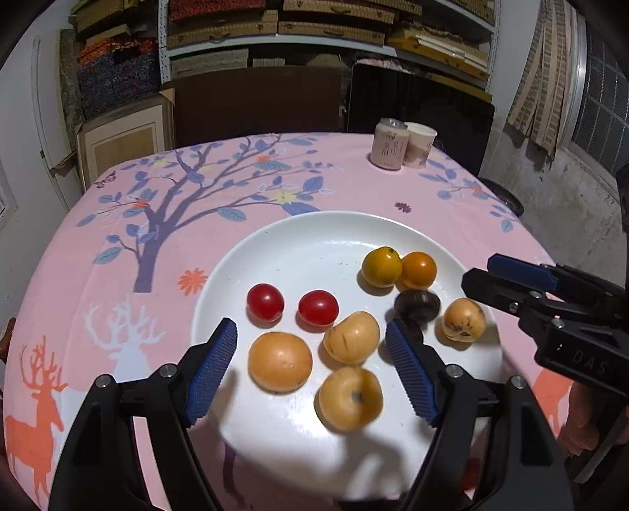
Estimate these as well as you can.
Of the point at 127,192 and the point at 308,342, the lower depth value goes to the point at 308,342.
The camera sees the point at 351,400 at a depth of 12.7 cm.
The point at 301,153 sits 44.1 cm from the camera.
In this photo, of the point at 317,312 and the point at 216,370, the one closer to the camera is the point at 216,370.
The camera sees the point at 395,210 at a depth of 33.7 cm.
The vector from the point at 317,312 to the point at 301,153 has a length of 35.5 cm.
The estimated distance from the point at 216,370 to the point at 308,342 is 10.7 cm.
